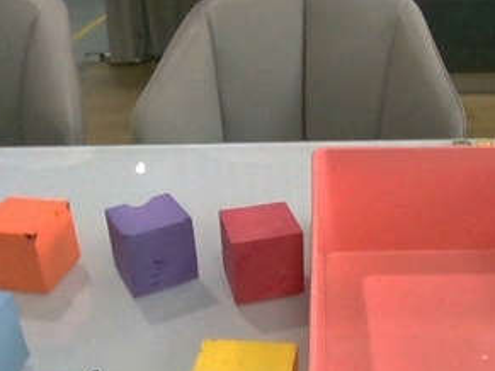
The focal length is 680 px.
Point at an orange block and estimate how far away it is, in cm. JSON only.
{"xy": [24, 239], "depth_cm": 55.7}
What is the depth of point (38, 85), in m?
1.002
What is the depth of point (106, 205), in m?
0.734
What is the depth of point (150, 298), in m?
0.583
